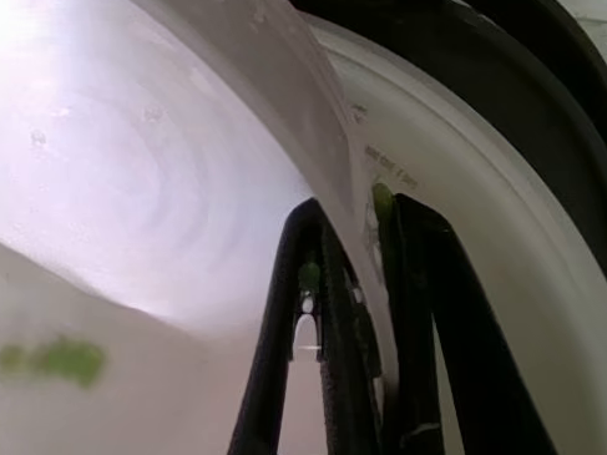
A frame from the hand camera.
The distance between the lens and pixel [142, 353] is 15.8 cm.
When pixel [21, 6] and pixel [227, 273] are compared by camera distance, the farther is pixel [227, 273].
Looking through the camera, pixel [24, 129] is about 14.3 cm away.
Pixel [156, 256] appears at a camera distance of 15.4 cm.
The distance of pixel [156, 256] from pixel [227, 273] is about 1.4 cm.
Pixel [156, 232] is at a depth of 15.1 cm.
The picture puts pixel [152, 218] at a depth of 15.0 cm.
